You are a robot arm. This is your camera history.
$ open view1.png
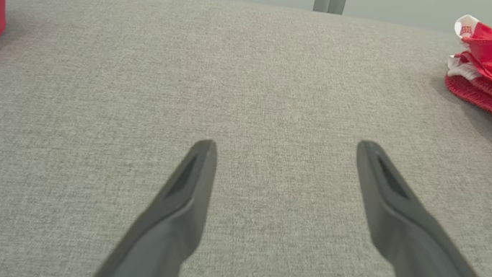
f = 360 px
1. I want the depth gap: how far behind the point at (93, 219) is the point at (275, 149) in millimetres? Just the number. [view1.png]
42
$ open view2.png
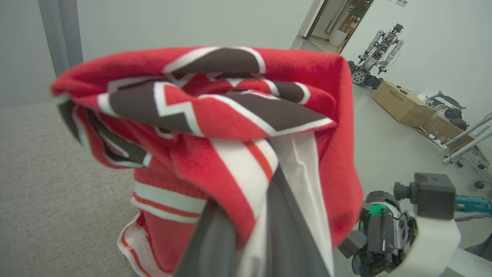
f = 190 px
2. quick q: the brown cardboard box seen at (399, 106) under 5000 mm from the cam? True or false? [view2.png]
True
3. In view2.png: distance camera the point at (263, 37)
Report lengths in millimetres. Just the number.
834
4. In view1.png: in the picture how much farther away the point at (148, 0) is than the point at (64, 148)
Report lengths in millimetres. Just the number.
145
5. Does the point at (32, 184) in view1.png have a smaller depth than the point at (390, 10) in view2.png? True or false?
True
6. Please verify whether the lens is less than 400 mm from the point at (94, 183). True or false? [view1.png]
True
